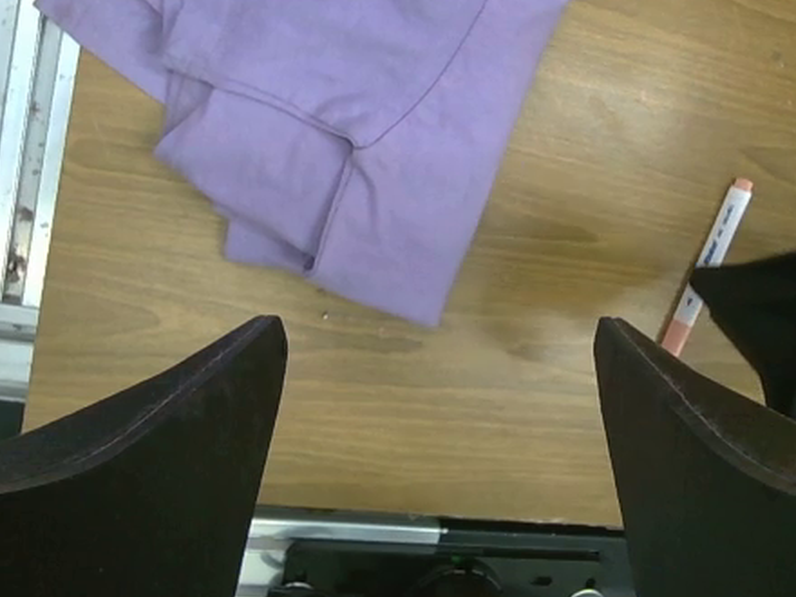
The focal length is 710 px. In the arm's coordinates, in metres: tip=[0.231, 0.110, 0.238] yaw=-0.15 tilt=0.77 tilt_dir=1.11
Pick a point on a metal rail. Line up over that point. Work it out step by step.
Metal rail: pixel (20, 161)
Where the gripper would land: (340, 224)
Error right in the picture ≈ -0.146 m
Error up in the picture ≈ 0.029 m
Picture right, in the arm's axes = (cos(yaw), sin(yaw)) = (cos(-0.15), sin(-0.15)) = (0.989, -0.149)
Picture up, in the arm's axes = (-sin(yaw), cos(yaw)) = (0.149, 0.989)
Move = error right · picture right + error up · picture up = -0.146 · (0.989, -0.149) + 0.029 · (0.149, 0.989) = (-0.140, 0.050) m
Goal = tip + move = (0.231, 0.110) + (-0.140, 0.050) = (0.091, 0.160) m
Length of the move = √((-0.140)² + 0.050²) = 0.149 m
Lined up before moving (within 0.02 m)? 0.149 ≥ 0.02, so no
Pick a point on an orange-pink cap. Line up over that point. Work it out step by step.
Orange-pink cap: pixel (677, 335)
Where the gripper would land: (340, 224)
Error right in the picture ≈ 0.204 m
Error up in the picture ≈ -0.080 m
Picture right, in the arm's axes = (cos(yaw), sin(yaw)) = (cos(-0.15), sin(-0.15)) = (0.989, -0.149)
Picture up, in the arm's axes = (-sin(yaw), cos(yaw)) = (0.149, 0.989)
Move = error right · picture right + error up · picture up = 0.204 · (0.989, -0.149) + (-0.080) · (0.149, 0.989) = (0.190, -0.110) m
Goal = tip + move = (0.231, 0.110) + (0.190, -0.110) = (0.421, 0.000) m
Length of the move = √(0.190² + (-0.110)²) = 0.220 m
Lined up before moving (within 0.02 m)? 0.220 ≥ 0.02, so no
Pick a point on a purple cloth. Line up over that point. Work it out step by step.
Purple cloth: pixel (310, 51)
Where the gripper would land: (340, 224)
Error right in the picture ≈ -0.011 m
Error up in the picture ≈ 0.077 m
Picture right, in the arm's axes = (cos(yaw), sin(yaw)) = (cos(-0.15), sin(-0.15)) = (0.989, -0.149)
Picture up, in the arm's axes = (-sin(yaw), cos(yaw)) = (0.149, 0.989)
Move = error right · picture right + error up · picture up = -0.011 · (0.989, -0.149) + 0.077 · (0.149, 0.989) = (0.001, 0.078) m
Goal = tip + move = (0.231, 0.110) + (0.001, 0.078) = (0.232, 0.188) m
Length of the move = √(0.001² + 0.078²) = 0.078 m
Lined up before moving (within 0.02 m)? 0.078 ≥ 0.02, so no
